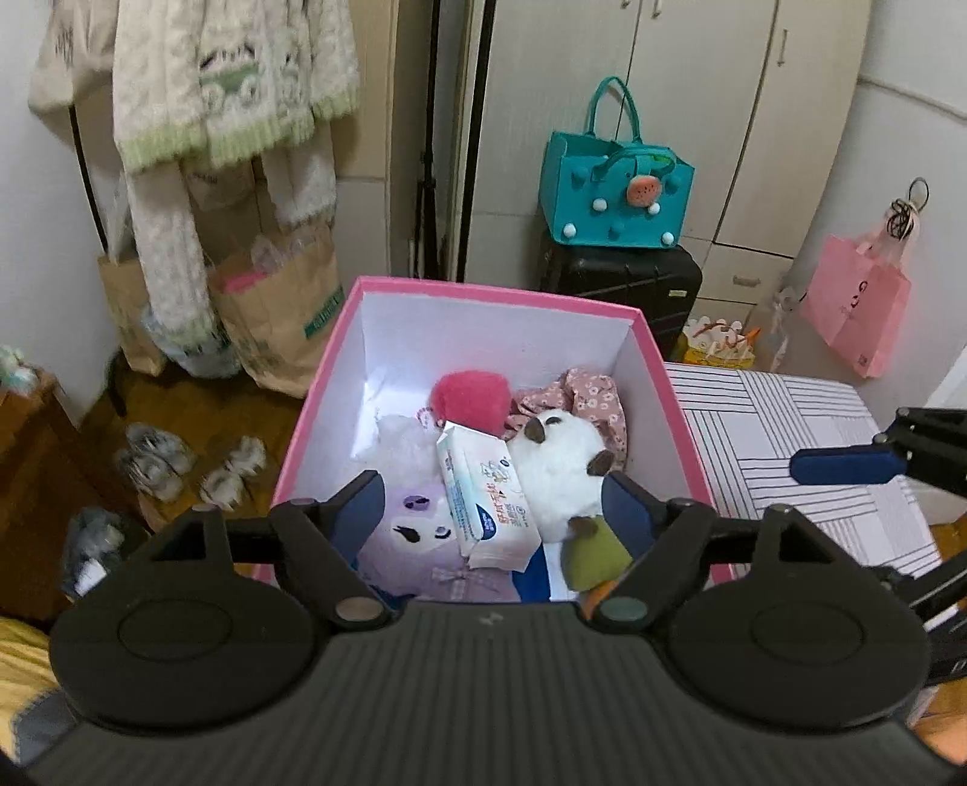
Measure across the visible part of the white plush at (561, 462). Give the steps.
Physical size: about 6.9 cm
Edges: (542, 412), (582, 515)
Size in pixels = sqrt((582 - 542)^2 + (515 - 412)^2) = 110 px
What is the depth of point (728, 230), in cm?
107.1
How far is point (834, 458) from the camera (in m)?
0.153
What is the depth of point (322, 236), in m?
0.963
